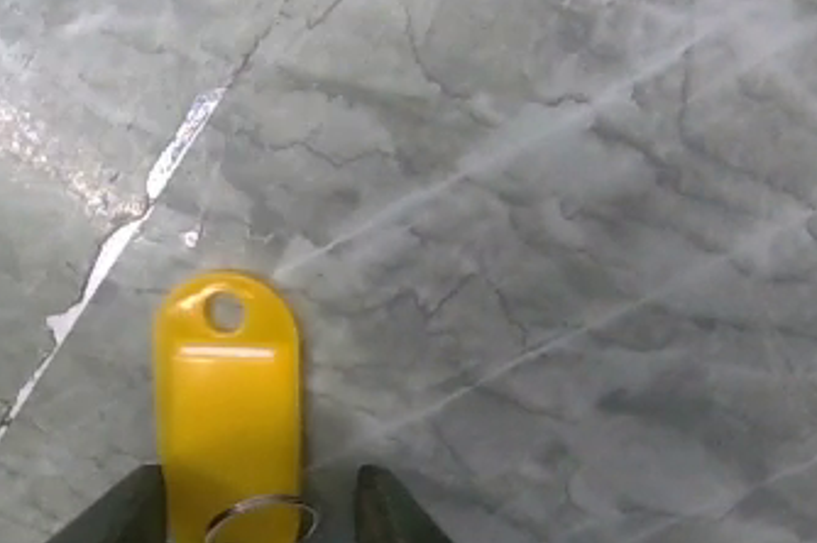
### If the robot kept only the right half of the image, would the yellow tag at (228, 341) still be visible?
no

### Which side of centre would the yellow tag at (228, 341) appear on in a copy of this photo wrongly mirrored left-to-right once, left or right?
right

